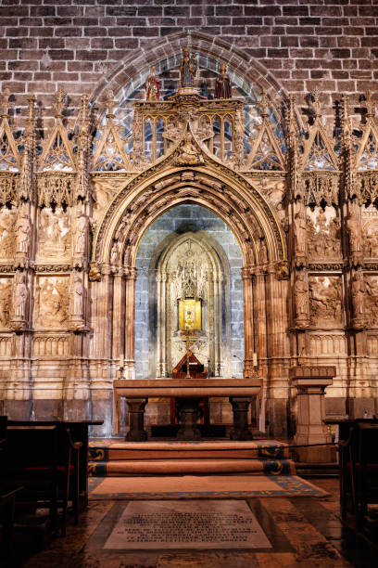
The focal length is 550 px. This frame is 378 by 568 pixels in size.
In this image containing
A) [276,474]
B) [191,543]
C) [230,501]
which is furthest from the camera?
[276,474]

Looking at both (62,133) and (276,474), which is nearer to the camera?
(276,474)

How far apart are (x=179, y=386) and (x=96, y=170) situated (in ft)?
19.5

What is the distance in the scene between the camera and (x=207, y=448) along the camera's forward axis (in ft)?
31.3

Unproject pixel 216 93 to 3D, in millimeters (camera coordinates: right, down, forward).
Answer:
(727, -5063, 14703)

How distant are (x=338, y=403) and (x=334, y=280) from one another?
2811mm

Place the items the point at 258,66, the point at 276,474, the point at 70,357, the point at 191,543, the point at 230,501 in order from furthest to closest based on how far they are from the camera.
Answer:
the point at 258,66
the point at 70,357
the point at 276,474
the point at 230,501
the point at 191,543

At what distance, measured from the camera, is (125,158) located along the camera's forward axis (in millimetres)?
13477

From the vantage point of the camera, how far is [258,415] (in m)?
11.0

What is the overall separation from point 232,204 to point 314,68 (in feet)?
15.8

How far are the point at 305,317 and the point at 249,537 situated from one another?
24.8 feet

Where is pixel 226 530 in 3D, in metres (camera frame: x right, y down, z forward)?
(0.38, 2.46, 5.54)

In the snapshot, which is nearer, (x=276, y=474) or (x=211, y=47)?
(x=276, y=474)

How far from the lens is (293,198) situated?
13.0 meters

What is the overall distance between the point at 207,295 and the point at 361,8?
9068 mm

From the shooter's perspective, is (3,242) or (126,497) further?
(3,242)

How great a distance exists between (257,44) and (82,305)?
347 inches

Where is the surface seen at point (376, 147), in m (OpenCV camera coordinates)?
(4.54, -3.31, 13.39)

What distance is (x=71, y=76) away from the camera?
15070 millimetres

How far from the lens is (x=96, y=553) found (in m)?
4.92

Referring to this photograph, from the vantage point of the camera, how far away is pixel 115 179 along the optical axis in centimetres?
1342

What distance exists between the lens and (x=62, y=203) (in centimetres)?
1320

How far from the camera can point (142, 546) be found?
16.6 ft
